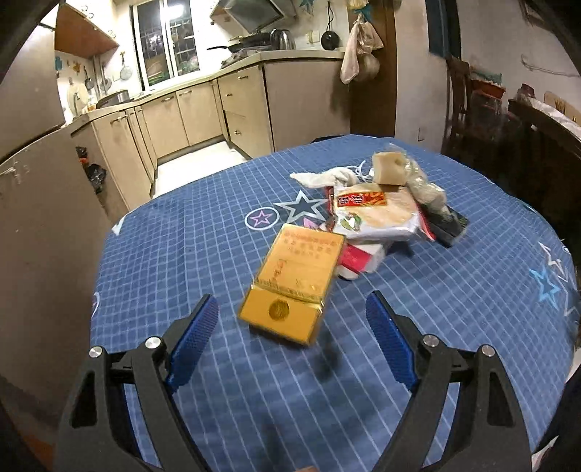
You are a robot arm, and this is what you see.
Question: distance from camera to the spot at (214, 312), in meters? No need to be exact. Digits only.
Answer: 0.11

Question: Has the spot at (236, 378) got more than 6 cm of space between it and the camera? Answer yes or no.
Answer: yes

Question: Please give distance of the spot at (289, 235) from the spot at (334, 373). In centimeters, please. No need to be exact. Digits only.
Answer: 11

